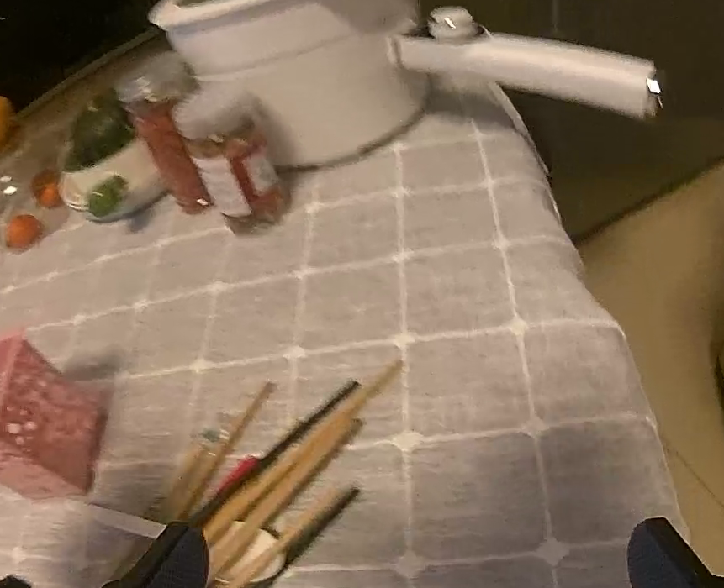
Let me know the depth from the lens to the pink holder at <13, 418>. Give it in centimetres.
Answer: 25.0 cm
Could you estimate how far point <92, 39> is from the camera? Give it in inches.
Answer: 20.4 in
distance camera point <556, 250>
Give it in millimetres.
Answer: 337 mm
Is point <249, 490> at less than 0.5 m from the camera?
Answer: Yes
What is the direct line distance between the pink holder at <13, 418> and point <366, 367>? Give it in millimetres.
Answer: 222 mm
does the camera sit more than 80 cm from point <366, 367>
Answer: No
